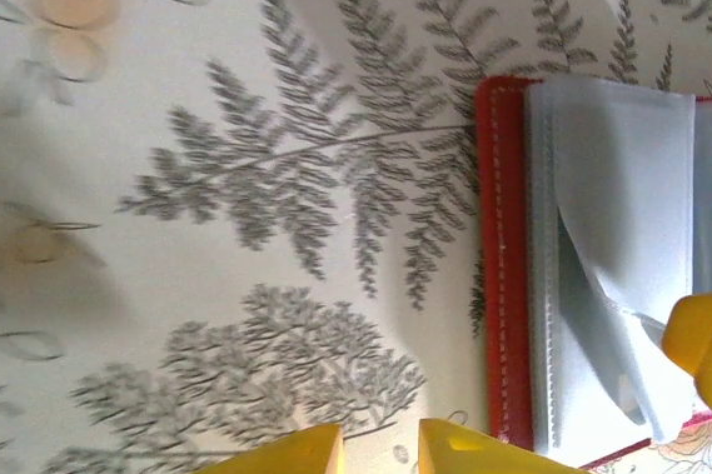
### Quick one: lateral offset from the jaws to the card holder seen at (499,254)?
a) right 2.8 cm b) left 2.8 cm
a)

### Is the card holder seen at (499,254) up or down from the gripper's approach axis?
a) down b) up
b)

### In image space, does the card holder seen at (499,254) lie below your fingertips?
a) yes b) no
b)

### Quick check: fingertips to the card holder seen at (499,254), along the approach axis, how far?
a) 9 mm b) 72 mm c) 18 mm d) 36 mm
d)

